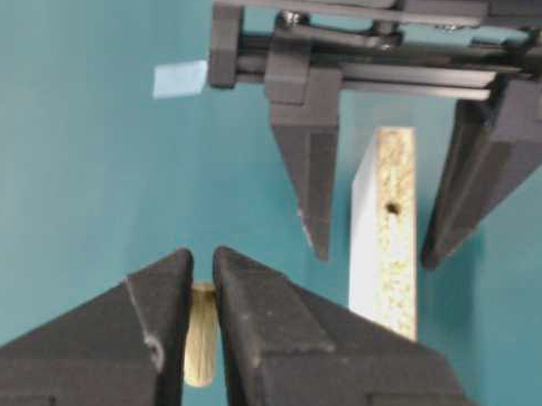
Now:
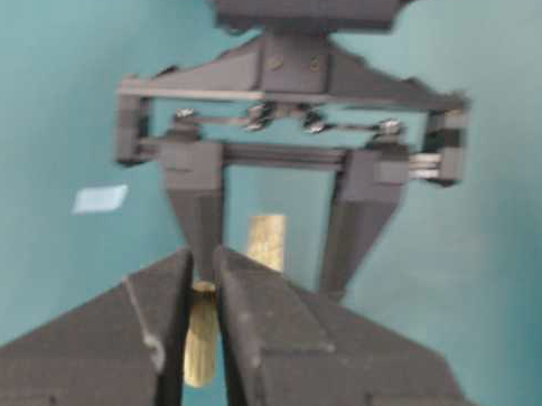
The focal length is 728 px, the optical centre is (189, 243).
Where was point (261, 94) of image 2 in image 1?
[417, 15]
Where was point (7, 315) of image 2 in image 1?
[95, 231]
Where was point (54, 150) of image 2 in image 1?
[120, 14]
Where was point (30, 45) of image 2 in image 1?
out of view
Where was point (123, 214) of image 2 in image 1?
[209, 99]
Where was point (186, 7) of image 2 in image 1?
out of view
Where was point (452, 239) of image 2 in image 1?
out of view
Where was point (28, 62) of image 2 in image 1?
out of view
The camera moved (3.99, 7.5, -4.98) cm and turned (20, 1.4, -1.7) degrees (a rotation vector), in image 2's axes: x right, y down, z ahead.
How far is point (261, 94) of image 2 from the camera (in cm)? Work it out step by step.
Match in image 1: (417, 15)
Lens distortion: small
With the camera's turn undone = (417, 15) rotated by (-20, -1.4, 1.7) degrees = (391, 283)
Shift in y = 283 - 94 = 189 px
Pixels from centre = 283 - 243 = 40 px
Depth = (focal length × move down - pixels from centre × move ahead) / shift = (728 × 7.5 - 40 × (-4.98)) / 189 = (5460 - (-199.2)) / 189 = 5659.2 / 189 = 29.9 cm
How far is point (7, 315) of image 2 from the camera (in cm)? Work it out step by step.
Match in image 1: (95, 231)
Lens distortion: small
With the camera's turn undone = (95, 231) rotated by (-20, -1.4, 1.7) degrees = (67, 492)
Shift in y = 492 - 315 = 177 px
Pixels from centre = 492 - 243 = 249 px
Depth = (focal length × move down - pixels from centre × move ahead) / shift = (728 × 7.5 - 249 × (-4.98)) / 177 = (5460 - (-1240.02)) / 177 = 6700.02 / 177 = 37.9 cm
